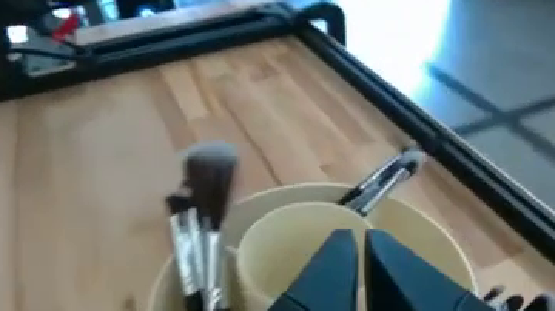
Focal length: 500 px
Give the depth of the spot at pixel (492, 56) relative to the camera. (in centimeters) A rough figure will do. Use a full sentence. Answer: The z-distance from the camera to the spot at pixel (492, 56) is 240 centimeters.
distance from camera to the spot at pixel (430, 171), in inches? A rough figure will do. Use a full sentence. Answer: The spot at pixel (430, 171) lies at roughly 17 inches from the camera.
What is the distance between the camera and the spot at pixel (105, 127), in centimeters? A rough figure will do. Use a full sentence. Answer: From the lens, the spot at pixel (105, 127) is about 54 centimeters away.
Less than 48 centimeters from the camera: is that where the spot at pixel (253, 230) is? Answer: yep
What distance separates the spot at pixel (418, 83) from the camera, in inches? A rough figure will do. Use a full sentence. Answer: The distance from the camera to the spot at pixel (418, 83) is 88 inches.
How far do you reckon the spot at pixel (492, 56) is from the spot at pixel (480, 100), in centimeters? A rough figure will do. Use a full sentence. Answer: A string stretched from the spot at pixel (492, 56) to the spot at pixel (480, 100) would measure 45 centimeters.
